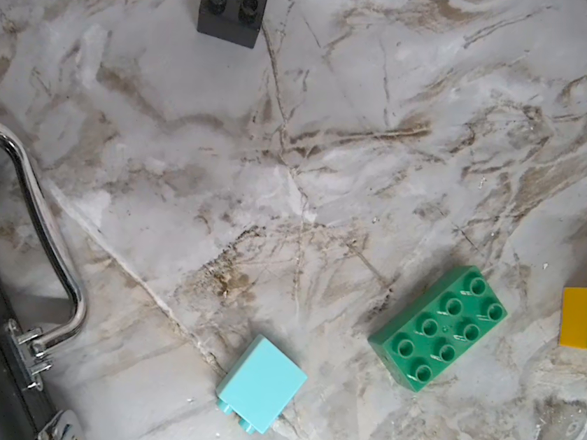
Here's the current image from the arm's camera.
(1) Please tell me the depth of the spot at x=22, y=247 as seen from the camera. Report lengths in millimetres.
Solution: Maybe 230 mm.
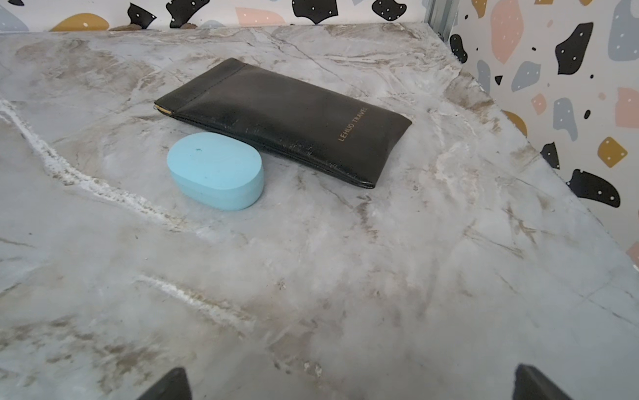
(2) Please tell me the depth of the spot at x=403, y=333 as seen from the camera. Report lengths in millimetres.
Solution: Maybe 170 mm.
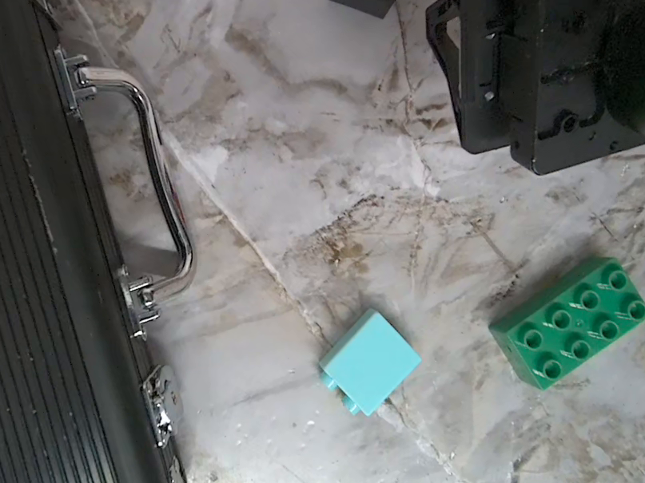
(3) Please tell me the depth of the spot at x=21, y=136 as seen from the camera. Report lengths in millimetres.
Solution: Maybe 204 mm.
